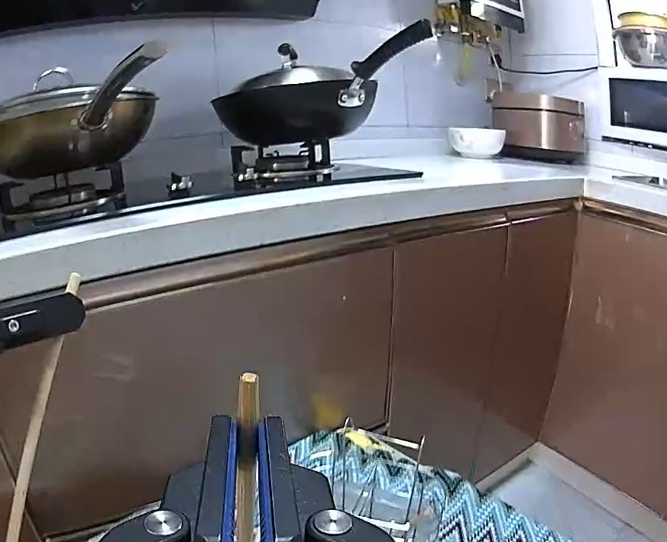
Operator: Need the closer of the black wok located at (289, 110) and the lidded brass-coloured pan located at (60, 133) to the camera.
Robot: The lidded brass-coloured pan
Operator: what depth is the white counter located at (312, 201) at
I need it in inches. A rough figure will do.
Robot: Around 23 inches
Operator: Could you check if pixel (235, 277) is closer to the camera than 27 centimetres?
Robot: Nope
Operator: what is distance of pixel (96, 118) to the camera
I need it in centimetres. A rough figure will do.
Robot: Around 54 centimetres
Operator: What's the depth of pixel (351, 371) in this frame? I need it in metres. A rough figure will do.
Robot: Around 0.69 metres
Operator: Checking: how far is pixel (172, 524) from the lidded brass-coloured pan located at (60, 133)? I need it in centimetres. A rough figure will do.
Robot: Around 63 centimetres
